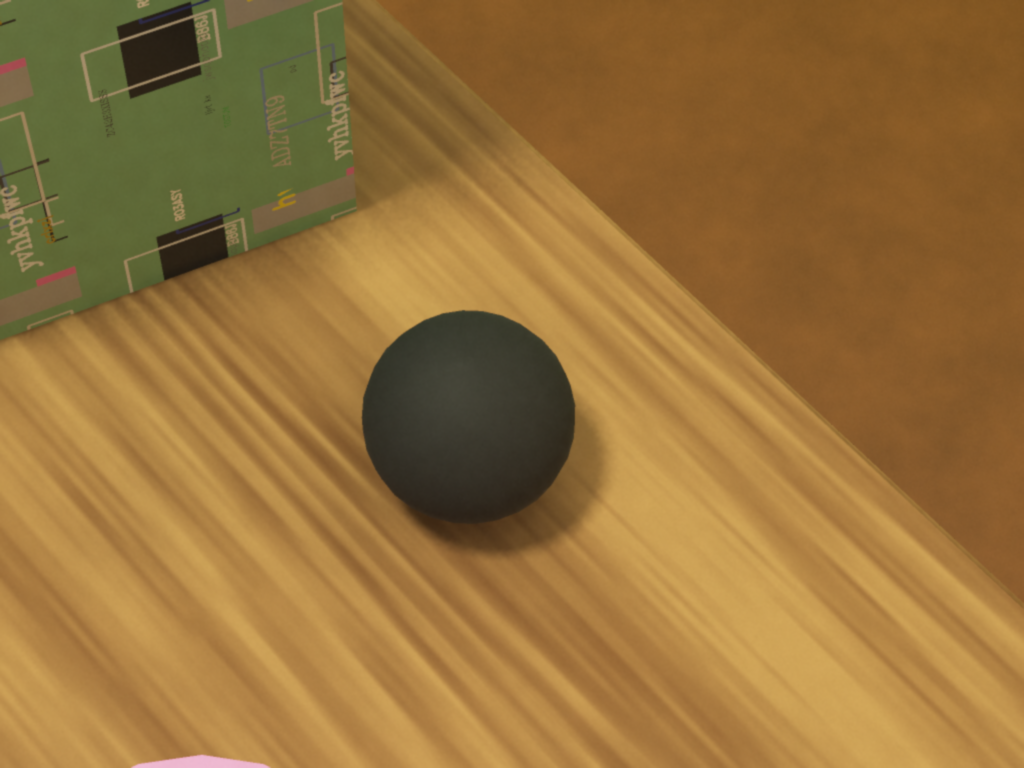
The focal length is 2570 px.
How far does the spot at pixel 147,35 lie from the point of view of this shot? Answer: 50.1cm
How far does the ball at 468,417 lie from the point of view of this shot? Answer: 50.7cm
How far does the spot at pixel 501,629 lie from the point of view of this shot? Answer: 52.9cm
